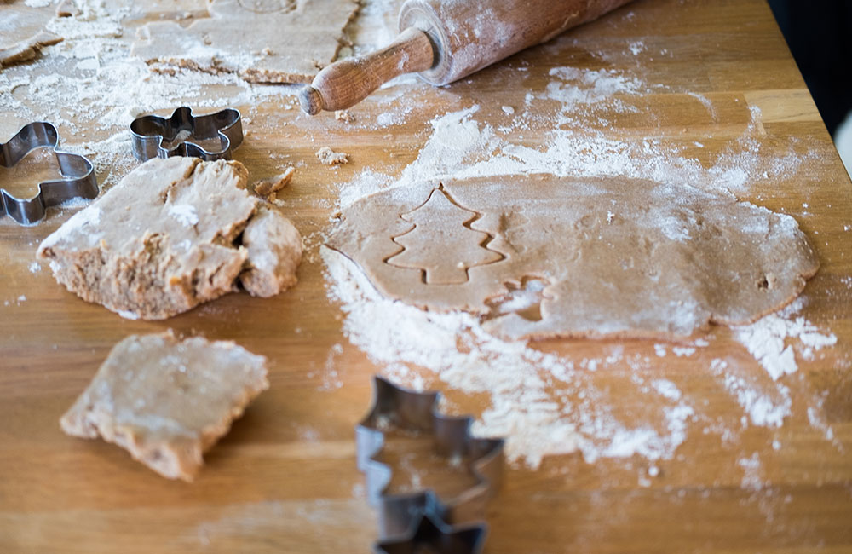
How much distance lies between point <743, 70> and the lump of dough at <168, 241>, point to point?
48.3 cm
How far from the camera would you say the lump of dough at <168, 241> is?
76.0 cm
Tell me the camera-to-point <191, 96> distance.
93.8 cm
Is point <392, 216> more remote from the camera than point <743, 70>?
no
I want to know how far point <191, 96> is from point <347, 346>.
29.6 cm
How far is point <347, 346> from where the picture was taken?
74.1 cm
